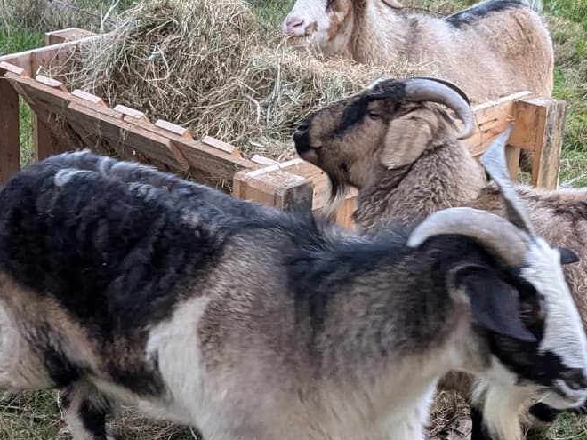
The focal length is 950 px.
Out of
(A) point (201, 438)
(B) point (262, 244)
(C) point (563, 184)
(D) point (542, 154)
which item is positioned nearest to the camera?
(B) point (262, 244)

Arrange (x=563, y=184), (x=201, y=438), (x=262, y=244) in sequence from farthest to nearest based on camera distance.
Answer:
(x=563, y=184)
(x=201, y=438)
(x=262, y=244)

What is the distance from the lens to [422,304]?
234 cm

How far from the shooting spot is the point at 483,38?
5589 millimetres

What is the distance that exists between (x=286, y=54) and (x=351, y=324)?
204cm

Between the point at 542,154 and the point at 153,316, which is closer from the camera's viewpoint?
the point at 153,316

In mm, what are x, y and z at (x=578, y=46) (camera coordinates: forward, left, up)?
(7760, -2352, 1432)

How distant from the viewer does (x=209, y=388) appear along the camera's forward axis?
255cm

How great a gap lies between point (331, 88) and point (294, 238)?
140 cm

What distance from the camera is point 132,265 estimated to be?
2680 millimetres

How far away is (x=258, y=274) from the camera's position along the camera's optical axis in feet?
8.49

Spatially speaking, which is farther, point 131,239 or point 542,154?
point 542,154

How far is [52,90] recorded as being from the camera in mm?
3783

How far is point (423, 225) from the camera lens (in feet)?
7.37

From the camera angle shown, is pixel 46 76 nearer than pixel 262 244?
No

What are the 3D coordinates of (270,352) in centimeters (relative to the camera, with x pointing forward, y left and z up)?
(249, 6, -35)

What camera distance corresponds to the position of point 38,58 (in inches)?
167

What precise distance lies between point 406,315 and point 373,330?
98 millimetres

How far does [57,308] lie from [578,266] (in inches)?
62.1

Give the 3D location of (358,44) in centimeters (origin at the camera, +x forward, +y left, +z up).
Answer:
(521, -36, 96)

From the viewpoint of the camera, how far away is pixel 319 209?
3.56 m

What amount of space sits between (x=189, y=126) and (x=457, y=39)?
84.6 inches

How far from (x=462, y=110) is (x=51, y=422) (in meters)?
1.82
